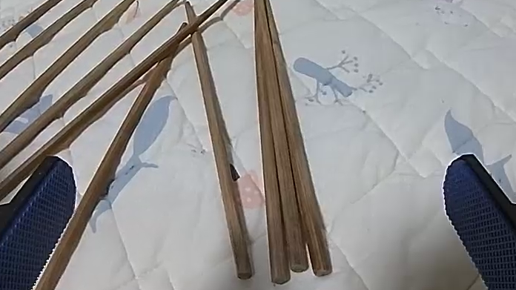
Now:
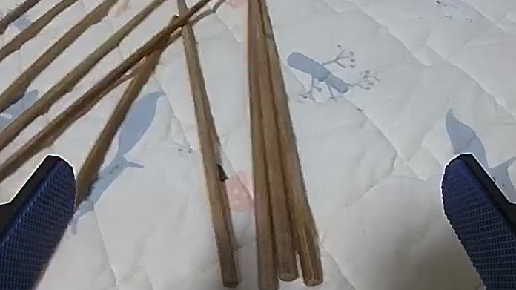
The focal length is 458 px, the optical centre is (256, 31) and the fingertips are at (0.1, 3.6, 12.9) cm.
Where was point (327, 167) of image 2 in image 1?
[333, 166]
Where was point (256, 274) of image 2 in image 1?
[268, 266]
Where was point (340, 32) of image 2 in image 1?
[343, 37]
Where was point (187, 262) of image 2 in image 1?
[202, 256]
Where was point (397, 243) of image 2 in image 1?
[400, 236]
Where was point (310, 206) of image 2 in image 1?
[318, 202]
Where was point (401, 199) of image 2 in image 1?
[404, 196]
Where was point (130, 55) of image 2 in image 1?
[141, 62]
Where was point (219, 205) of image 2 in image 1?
[232, 203]
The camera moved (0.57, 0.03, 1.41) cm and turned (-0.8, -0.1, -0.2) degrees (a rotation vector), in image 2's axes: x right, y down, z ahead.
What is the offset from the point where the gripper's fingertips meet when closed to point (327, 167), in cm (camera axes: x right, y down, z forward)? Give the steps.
In image 1: (333, 166)
Lens distortion: small
Without the rotation = (333, 166) rotated by (0.8, 0.1, 0.2) degrees = (333, 159)
Shift in y = 159 - 167 = -8 px, too small to triangulate
Depth ~ 22.6 cm
Right of the camera ~ 3.7 cm
Down from the camera ~ 7.0 cm
From the fingertips = (right, down, depth) - fingertips = (3.7, 7.0, 22.6) - (0.1, 3.6, 12.9) = (3.6, 3.4, 9.7) cm
Between the fingers? no
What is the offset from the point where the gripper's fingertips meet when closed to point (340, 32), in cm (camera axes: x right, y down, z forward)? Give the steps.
In image 1: (343, 37)
Lens distortion: small
Without the rotation = (343, 37) rotated by (0.8, 0.1, 0.2) degrees = (344, 31)
Shift in x = 344 - 340 = 4 px, too small to triangulate
Depth ~ 31.6 cm
Right of the camera = (x - centre x) * depth / focal length = (340 - 256) * 31.6 / 458 = 5.8 cm
Down from the camera = (y - centre y) * depth / focal length = (32 - 31) * 31.6 / 458 = 0.1 cm
From the fingertips = (right, down, depth) - fingertips = (5.8, 0.1, 31.6) - (0.1, 3.6, 12.9) = (5.7, -3.5, 18.7) cm
Between the fingers? no
